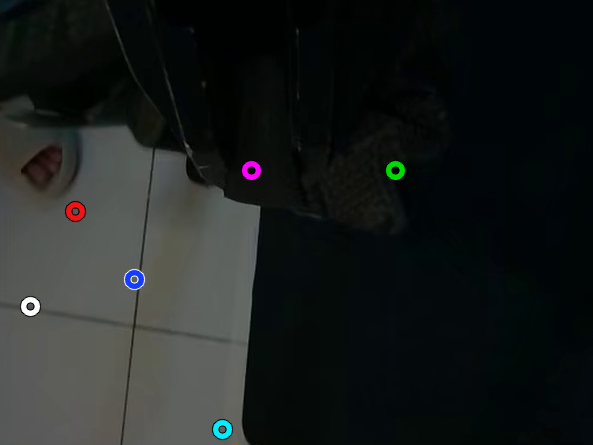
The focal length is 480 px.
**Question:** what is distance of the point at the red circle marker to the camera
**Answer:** It's about 785 mm away.

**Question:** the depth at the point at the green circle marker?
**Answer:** Roughly 114 mm.

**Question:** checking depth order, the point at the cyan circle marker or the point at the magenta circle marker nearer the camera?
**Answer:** The closer one is the point at the magenta circle marker.

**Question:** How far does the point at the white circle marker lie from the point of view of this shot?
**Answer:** Its depth is about 790 mm.

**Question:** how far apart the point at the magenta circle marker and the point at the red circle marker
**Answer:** About 765 mm, straight-line.

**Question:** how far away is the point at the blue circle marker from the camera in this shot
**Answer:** About 721 mm from the camera.

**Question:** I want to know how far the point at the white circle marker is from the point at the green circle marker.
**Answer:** About 831 mm apart.

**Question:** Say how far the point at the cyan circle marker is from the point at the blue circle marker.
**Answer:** 255 mm

